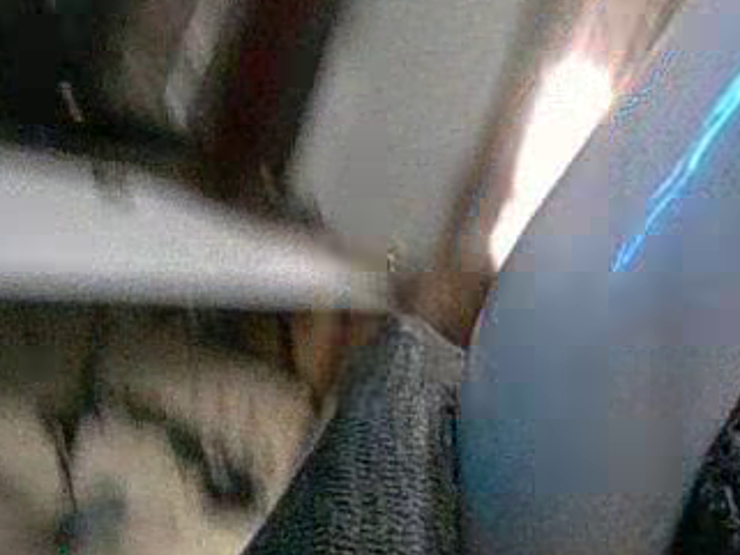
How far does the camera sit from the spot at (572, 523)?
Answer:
70 millimetres
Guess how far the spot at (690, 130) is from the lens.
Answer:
69 millimetres
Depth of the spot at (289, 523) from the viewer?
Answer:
64 millimetres
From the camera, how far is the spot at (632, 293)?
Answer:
68 millimetres
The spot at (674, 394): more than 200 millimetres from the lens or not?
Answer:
no
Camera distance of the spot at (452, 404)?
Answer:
77 millimetres
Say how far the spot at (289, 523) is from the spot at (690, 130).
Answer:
41 millimetres
